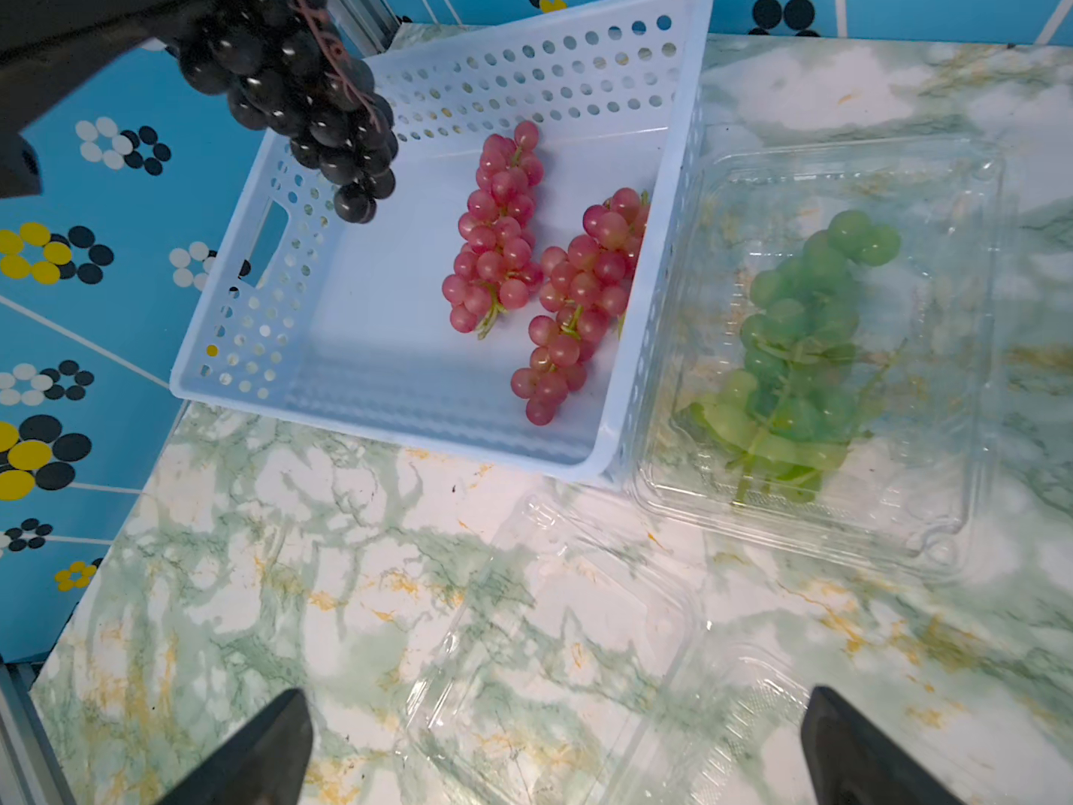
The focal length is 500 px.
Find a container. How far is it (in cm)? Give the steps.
Position in the image: (847, 478)
Edge pixels: (796, 549), (877, 141)
Size in the image = √((877 − 796)² + (549 − 141)²) = 416 px
True size ≈ 22.1 cm
Distance = focal length × true size / size in the image = 500 × 22.1 / 416 = 26.6 cm
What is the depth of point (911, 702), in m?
0.21
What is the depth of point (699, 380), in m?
0.29
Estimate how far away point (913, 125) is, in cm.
28.2
